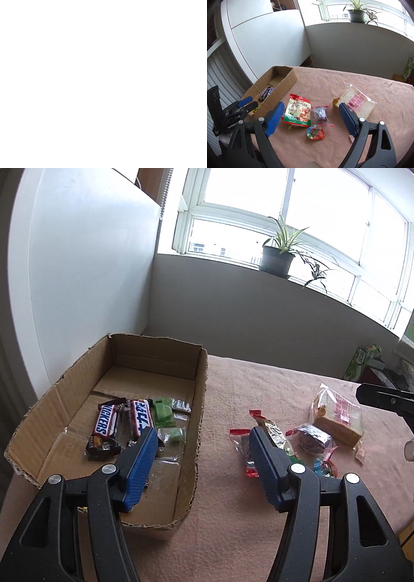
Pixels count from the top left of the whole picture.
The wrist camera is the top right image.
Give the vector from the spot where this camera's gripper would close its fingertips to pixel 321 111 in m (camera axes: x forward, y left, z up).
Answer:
(0.069, -0.028, -0.042)

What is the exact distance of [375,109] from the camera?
0.175 metres

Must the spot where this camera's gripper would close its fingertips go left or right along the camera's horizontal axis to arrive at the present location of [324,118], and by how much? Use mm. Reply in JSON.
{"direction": "right", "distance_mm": 33}

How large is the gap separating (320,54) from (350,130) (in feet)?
2.673

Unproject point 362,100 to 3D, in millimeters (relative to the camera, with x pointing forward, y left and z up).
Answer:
(176, -137, -51)

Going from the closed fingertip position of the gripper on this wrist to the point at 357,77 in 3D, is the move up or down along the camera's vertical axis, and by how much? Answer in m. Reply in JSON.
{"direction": "up", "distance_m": 0.052}

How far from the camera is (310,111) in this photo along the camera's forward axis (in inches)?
9.26

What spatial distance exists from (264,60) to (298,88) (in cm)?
28.9

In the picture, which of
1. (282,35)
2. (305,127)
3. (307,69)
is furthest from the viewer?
(282,35)

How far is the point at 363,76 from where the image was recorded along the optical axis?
0.915 feet

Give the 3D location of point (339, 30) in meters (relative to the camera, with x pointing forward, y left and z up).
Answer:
(0.547, -0.244, 0.432)

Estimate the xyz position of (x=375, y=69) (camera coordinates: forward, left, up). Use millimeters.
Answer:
(590, -645, 122)

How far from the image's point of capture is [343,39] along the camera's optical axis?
0.584m

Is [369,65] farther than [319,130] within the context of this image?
Yes

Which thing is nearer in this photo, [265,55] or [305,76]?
[305,76]

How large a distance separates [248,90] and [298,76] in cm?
26.3

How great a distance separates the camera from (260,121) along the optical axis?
6.5 cm

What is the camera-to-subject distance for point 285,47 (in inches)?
20.97

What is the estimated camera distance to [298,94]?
29.7 cm

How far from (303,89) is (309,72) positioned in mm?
99

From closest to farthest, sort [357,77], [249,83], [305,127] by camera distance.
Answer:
1. [305,127]
2. [357,77]
3. [249,83]

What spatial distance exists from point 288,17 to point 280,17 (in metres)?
0.081

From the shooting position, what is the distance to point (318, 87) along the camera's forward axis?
0.300 m

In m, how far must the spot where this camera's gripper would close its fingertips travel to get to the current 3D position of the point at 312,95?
0.151

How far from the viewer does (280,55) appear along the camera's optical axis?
19.86 inches

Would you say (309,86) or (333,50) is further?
(333,50)

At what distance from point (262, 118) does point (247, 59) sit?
39.9 centimetres
